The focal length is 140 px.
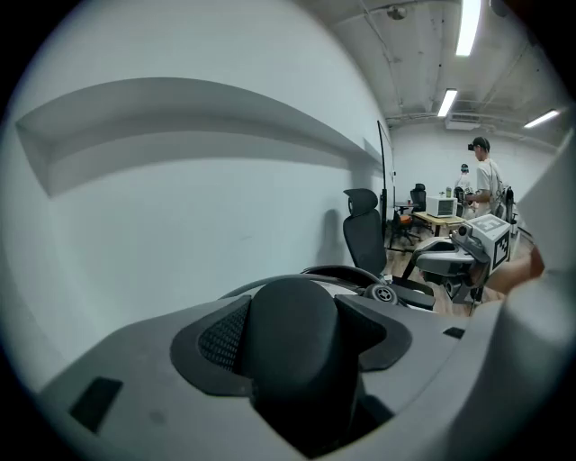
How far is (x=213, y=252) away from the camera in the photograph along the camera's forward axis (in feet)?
1.304

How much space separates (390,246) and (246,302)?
2627 mm

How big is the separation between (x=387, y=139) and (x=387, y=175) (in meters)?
0.630

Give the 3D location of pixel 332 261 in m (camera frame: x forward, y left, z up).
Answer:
(1.007, -0.330, -0.238)

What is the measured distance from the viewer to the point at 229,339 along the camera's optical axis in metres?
0.074

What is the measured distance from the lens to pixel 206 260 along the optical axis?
382 millimetres

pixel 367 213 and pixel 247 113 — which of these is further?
pixel 367 213

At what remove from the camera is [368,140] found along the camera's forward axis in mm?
1017

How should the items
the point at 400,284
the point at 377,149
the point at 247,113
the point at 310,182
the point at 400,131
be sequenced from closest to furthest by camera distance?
the point at 247,113 < the point at 310,182 < the point at 400,284 < the point at 377,149 < the point at 400,131

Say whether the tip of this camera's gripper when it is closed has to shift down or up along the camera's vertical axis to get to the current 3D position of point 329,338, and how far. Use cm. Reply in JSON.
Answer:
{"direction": "down", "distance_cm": 2.2}

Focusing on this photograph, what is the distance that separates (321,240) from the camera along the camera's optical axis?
851 mm

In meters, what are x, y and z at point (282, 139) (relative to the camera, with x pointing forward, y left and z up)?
(0.538, 0.033, 0.407)

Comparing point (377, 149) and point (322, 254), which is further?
point (377, 149)

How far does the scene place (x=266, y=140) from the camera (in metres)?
0.484

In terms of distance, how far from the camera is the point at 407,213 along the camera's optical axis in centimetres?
226.1

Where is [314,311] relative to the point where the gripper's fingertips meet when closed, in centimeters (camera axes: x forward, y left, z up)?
(-2.0, -1.0, -0.5)

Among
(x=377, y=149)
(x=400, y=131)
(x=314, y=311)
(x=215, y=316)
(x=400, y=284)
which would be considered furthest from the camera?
(x=400, y=131)

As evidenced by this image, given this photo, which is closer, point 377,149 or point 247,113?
point 247,113

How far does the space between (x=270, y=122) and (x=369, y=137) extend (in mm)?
1141

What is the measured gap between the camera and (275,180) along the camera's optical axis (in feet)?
1.791

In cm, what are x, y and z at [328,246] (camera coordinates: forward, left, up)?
(92.9, -27.6, -10.9)

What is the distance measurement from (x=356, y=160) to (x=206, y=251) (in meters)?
1.474

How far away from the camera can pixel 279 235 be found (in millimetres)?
591

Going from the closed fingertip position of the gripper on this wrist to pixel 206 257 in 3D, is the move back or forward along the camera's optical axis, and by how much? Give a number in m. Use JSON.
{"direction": "forward", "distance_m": 0.272}

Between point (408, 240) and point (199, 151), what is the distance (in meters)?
3.331

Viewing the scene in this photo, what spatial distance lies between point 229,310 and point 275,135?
0.631 meters

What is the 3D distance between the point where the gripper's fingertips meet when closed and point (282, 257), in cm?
51.4
